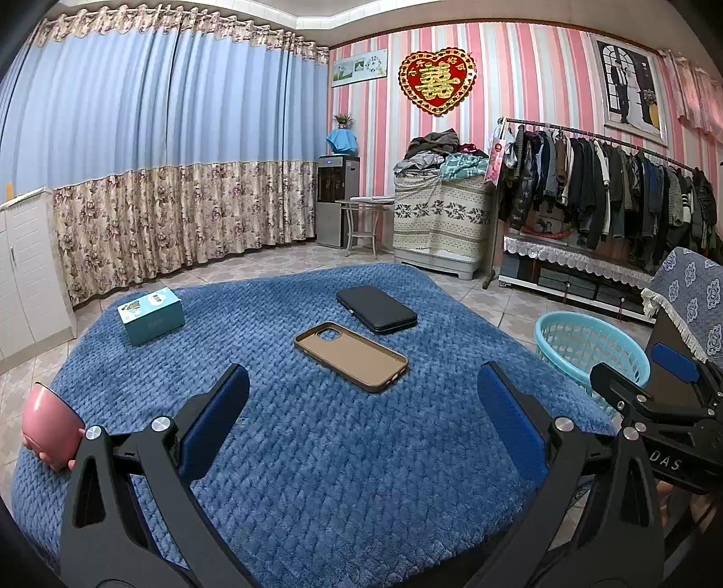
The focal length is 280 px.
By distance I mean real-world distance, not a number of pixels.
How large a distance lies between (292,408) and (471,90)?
9.428ft

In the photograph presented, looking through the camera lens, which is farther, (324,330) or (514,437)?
(324,330)

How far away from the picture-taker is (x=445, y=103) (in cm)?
220.9

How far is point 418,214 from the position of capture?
224.4 centimetres

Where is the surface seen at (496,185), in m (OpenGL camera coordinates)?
(0.976, 0.740, -1.770)

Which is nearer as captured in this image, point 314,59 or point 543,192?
point 543,192

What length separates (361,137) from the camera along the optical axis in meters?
2.857

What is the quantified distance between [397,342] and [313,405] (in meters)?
0.160

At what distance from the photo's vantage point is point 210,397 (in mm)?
76

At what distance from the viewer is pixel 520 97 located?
5.811ft

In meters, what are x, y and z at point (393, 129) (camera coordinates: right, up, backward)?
(0.337, 1.677, -2.614)

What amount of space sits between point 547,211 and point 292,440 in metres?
2.243

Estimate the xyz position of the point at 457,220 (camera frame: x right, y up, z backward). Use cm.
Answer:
(75.4, 52.9, -207.6)

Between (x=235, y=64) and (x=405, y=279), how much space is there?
2.827 meters

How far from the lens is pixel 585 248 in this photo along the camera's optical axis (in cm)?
175.6

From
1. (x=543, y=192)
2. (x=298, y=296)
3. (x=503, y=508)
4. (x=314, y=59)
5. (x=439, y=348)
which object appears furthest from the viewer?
(x=314, y=59)

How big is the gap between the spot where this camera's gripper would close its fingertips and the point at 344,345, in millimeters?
250

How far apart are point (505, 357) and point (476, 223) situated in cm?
190.0

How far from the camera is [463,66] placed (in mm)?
1950

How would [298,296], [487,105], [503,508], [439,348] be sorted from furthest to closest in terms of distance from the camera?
[487,105] → [298,296] → [439,348] → [503,508]

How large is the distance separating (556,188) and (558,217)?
1.902 ft

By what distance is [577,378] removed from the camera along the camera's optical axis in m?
0.286

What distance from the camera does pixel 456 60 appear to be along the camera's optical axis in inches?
76.86

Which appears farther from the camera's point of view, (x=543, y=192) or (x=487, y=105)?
(x=487, y=105)

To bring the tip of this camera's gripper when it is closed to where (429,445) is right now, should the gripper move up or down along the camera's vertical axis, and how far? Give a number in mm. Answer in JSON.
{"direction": "down", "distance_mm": 111}

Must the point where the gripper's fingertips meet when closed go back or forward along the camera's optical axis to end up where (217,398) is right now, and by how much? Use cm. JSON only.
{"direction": "back", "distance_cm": 5.4}

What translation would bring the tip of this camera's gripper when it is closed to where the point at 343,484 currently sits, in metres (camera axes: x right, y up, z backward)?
(-0.014, -0.123, -0.053)
